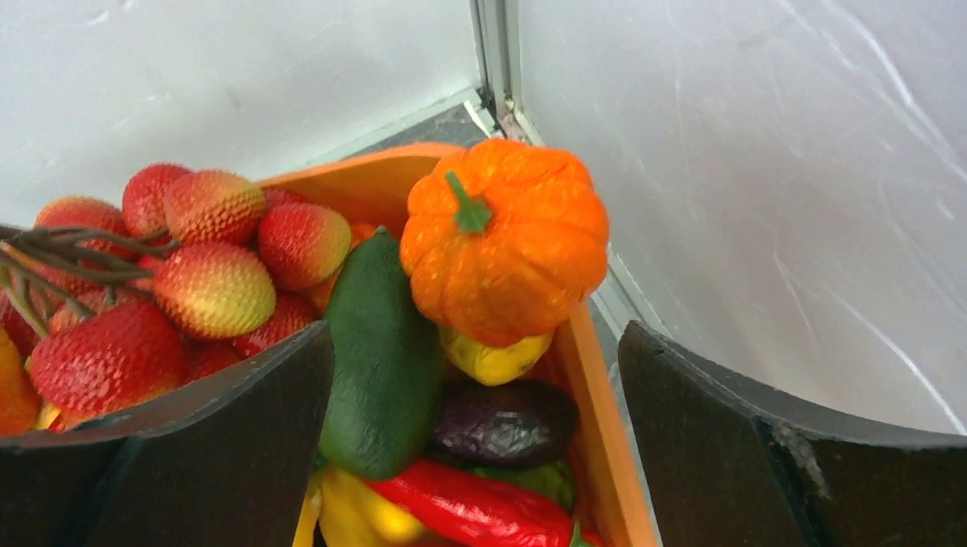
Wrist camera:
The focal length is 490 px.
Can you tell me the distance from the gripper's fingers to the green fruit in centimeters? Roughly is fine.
~5cm
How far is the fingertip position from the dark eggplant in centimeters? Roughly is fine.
~9cm
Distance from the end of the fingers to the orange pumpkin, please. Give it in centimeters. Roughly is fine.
~3cm
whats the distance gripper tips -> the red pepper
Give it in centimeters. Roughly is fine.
~10cm
